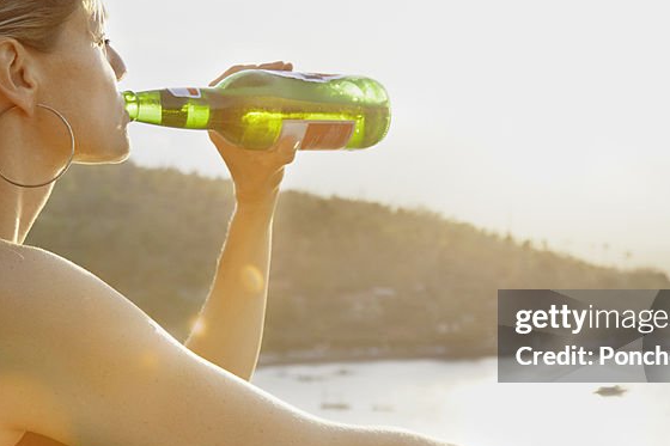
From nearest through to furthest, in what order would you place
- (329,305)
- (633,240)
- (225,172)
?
(225,172)
(633,240)
(329,305)

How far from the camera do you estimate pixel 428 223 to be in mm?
20574

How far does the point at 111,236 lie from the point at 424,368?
5.08m

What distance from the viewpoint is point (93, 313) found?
890 millimetres

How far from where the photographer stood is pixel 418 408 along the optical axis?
36.5ft

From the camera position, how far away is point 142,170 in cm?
1814

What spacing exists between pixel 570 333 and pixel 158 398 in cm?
596

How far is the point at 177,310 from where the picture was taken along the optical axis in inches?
590

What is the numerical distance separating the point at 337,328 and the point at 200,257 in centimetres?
229

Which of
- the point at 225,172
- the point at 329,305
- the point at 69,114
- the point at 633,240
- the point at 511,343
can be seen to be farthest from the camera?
the point at 329,305

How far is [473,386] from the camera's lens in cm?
1288

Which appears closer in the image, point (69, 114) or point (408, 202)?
point (69, 114)

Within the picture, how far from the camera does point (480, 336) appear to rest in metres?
18.7

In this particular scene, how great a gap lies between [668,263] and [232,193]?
591cm

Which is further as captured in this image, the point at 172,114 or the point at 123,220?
the point at 123,220

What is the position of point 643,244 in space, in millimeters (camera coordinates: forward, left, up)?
(13775, -3968, -278)

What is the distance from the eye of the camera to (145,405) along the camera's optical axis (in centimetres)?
90

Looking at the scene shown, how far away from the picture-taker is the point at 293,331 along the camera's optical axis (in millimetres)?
15769

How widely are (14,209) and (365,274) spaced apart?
18165 millimetres

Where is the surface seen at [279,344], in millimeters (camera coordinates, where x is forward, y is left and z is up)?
(15302, 779, -1718)

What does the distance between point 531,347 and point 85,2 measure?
5.99m

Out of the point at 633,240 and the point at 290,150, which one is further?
the point at 633,240

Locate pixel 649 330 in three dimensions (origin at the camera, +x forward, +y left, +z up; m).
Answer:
(7.09, -2.08, -0.71)
